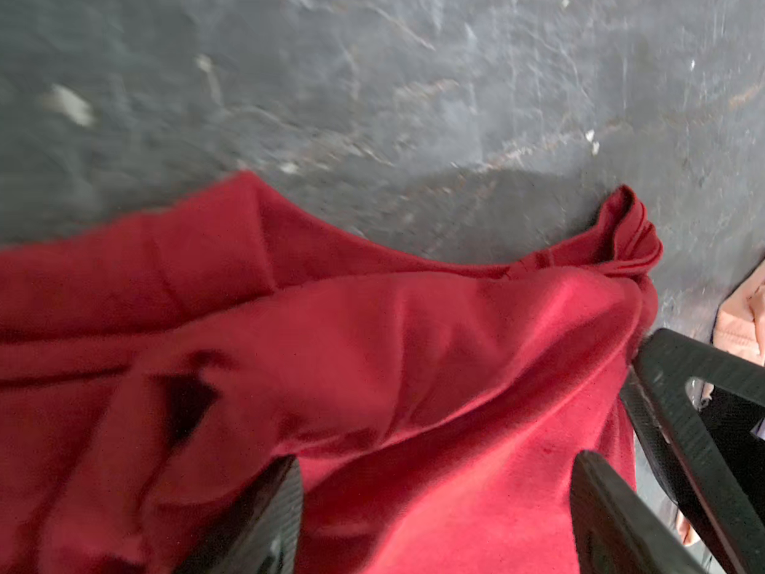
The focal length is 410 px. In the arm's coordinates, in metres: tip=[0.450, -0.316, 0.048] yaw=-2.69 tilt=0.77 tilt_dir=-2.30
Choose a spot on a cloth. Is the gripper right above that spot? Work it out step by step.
Cloth: pixel (90, 381)
Going straight down, the gripper lands at: (390, 448)
Offset right in the picture ≈ -0.055 m
Offset up in the picture ≈ 0.033 m
Picture right, in the arm's axes = (cos(yaw), sin(yaw)) = (cos(-2.69), sin(-2.69)) = (-0.900, -0.436)
Picture up, in the arm's axes = (-sin(yaw), cos(yaw)) = (0.436, -0.900)
Move = offset right × picture right + offset up × picture up = -0.055 × (-0.900, -0.436) + 0.033 × (0.436, -0.900) = (0.064, -0.006) m
Target = tip + move = (0.450, -0.316) + (0.064, -0.006) = (0.514, -0.322) m
Distance to move = √(0.064² + (-0.006)²) = 0.064 m
Lined up (within 0.02 m)? 0.064 ≥ 0.02, so no
